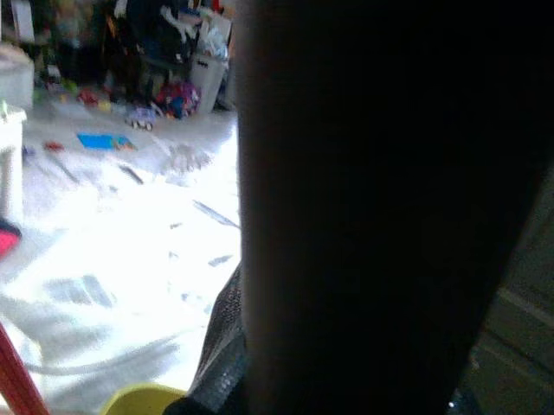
[request] Locate the dark shaft with one point.
[reply] 371,217
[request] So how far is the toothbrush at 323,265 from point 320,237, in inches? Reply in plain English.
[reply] No toothbrush in view, so I can't say.
